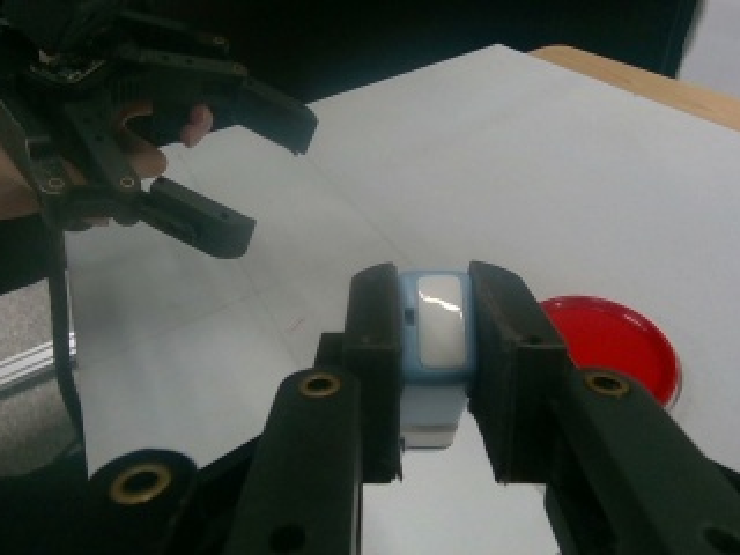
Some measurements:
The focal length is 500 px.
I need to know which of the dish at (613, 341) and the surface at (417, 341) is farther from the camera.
The dish at (613, 341).
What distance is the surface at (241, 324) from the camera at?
11.6 in.
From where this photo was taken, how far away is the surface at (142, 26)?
8.9 in.
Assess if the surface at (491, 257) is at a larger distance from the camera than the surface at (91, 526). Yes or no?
Yes.
